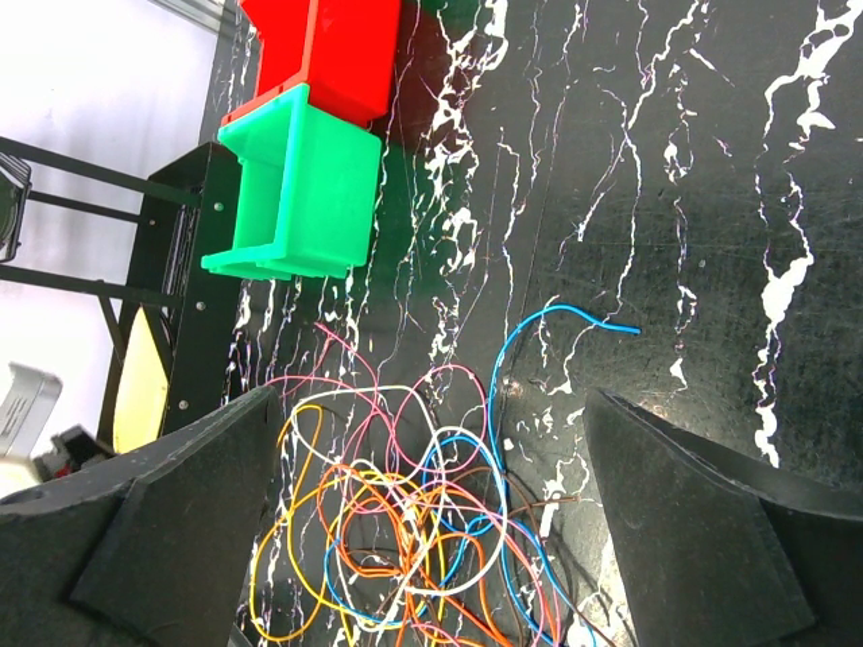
1. left or right to line up w/ the green bin @ column 310, row 165?
Left
2. What's the horizontal offset of the red plastic bin @ column 333, row 46 from the tool tip in this view? (Unit: centimeters) A rough figure will do.
Left by 7 centimetres
3. Along the gripper's forward direction, how far do the fingertips have left to the green bin @ column 310, row 165? (Unit: centimeters) A rough figure will do.
About 24 centimetres
4. Distance the end effector must still advance to draw even with the red plastic bin @ column 333, row 46? (Unit: centimeters) A rough figure will do.
About 31 centimetres
